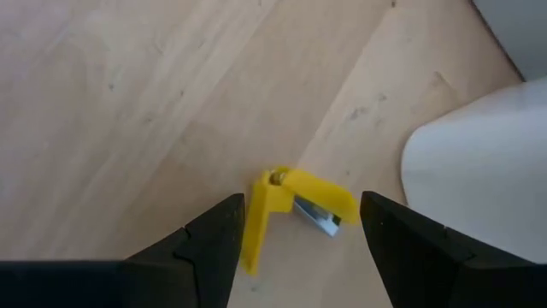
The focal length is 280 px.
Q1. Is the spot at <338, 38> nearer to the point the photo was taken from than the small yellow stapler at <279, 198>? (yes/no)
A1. no

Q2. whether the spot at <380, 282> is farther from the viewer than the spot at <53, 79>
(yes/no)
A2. yes

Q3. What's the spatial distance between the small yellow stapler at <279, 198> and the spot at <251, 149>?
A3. approx. 0.9 inches

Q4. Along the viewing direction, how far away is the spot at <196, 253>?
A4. approx. 2.4 inches

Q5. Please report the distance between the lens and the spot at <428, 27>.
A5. approx. 6.1 inches

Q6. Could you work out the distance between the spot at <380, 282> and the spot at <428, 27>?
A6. approx. 5.7 inches

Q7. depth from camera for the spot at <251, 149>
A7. approx. 4.5 inches

